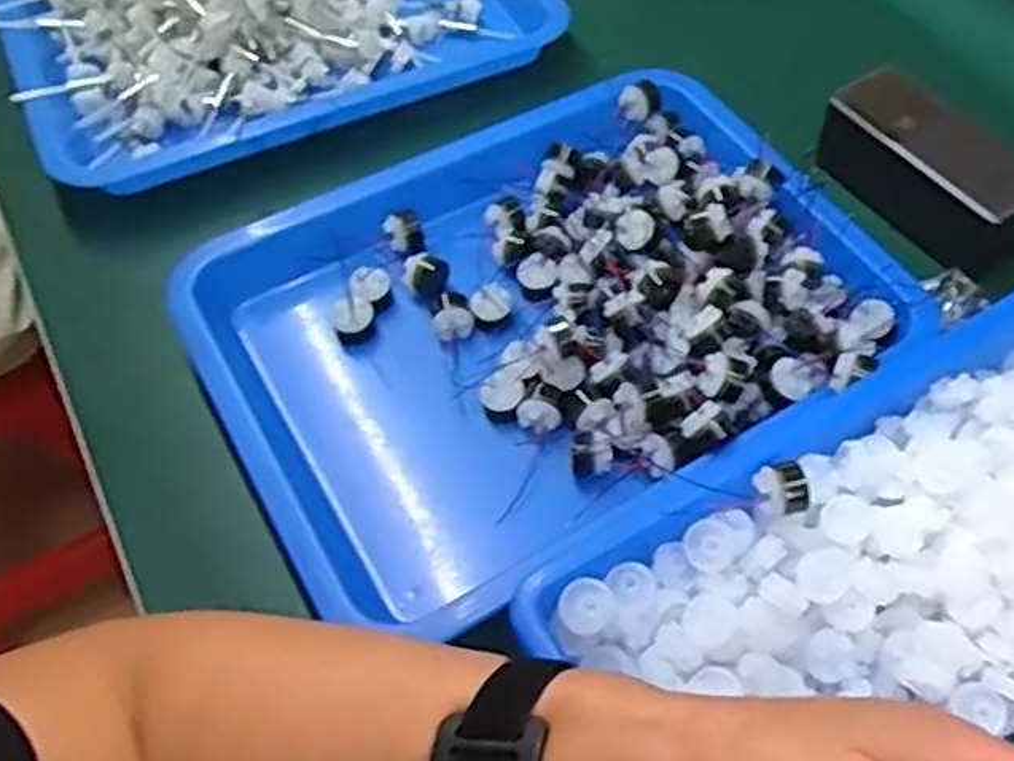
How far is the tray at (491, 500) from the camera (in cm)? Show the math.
Edge pixels: (282, 554), (889, 252)
Physical size: about 35.1 cm
Size in the image = sqrt((889 - 282)^2 + (554 - 252)^2) = 678 px
Focal length: about 950 px
Depth = focal length * physical size / size in the image = 950 * 35.1 / 678 = 49.2 cm
